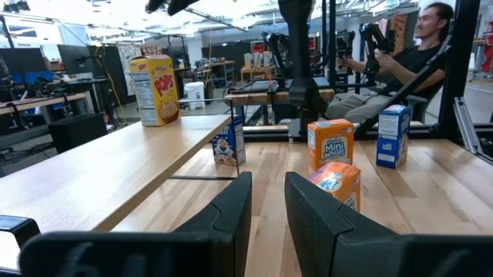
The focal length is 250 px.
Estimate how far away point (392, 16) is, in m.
4.319
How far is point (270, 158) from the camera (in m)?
0.650
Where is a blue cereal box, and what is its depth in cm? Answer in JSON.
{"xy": [228, 149], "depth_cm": 61.2}
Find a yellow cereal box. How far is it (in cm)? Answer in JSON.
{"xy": [151, 68], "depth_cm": 43.4}
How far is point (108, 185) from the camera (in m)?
0.247
